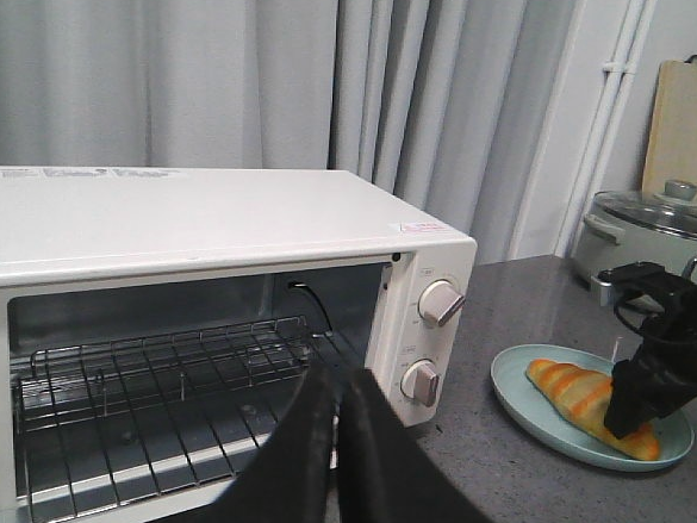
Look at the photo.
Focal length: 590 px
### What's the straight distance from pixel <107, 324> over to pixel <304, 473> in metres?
0.512

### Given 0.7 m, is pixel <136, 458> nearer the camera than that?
Yep

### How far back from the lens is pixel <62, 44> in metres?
0.544

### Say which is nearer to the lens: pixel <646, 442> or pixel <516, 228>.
pixel <646, 442>

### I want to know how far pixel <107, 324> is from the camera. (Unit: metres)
0.540

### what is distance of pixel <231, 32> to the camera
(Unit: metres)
0.615

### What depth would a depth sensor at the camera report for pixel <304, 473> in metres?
0.076

